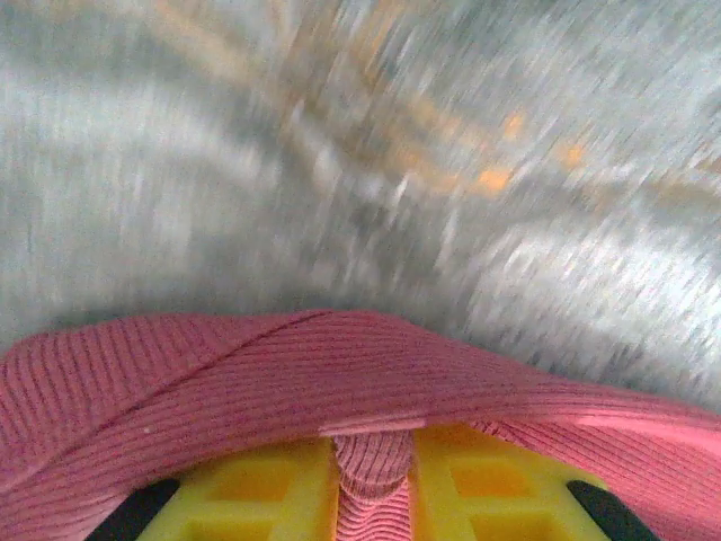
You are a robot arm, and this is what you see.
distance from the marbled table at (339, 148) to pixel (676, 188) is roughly sixty-seven millimetres
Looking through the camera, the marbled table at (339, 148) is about seventy-eight millimetres away.
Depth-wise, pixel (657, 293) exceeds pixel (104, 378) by twenty-two millimetres.
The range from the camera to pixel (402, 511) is ninety-eight millimetres.
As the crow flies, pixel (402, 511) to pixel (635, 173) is eighty-six millimetres.
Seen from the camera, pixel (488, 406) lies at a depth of seventy-five millimetres.
